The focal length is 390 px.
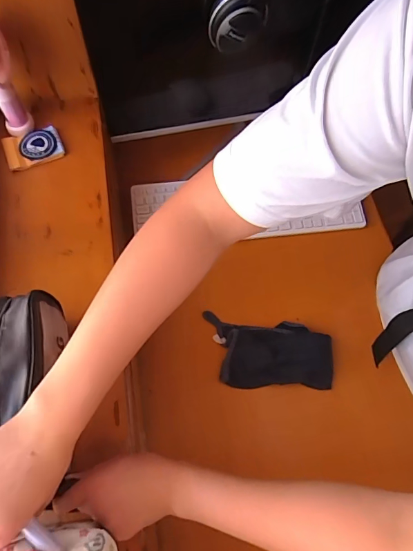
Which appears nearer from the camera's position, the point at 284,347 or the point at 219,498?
the point at 219,498

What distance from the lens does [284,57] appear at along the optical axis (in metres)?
0.857

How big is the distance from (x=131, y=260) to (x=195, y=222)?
64 mm

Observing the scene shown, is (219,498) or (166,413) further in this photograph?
(166,413)

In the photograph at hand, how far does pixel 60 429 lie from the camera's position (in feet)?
1.072

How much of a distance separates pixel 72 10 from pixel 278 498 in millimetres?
671

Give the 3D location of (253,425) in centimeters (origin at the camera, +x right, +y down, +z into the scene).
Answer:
(7.3, 23.7, 60.3)

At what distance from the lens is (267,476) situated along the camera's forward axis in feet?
1.868

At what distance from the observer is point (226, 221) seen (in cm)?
34.3

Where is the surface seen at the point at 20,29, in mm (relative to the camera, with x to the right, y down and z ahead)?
(-272, -359, 573)

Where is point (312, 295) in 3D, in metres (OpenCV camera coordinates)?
(0.183, 0.036, 0.668)

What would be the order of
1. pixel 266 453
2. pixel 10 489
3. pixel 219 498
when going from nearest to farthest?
1. pixel 10 489
2. pixel 219 498
3. pixel 266 453

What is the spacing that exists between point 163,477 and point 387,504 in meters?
0.213

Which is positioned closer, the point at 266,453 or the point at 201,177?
the point at 201,177

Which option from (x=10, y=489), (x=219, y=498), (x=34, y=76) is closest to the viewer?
(x=10, y=489)

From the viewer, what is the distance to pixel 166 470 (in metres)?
0.401

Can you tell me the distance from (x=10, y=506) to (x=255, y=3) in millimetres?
607

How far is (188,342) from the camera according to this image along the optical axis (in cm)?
63.5

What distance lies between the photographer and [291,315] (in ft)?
2.187

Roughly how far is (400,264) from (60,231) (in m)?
0.507

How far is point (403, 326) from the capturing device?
0.505 metres

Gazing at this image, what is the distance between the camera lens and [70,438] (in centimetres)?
32.9

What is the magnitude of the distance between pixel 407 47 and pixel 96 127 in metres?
0.537
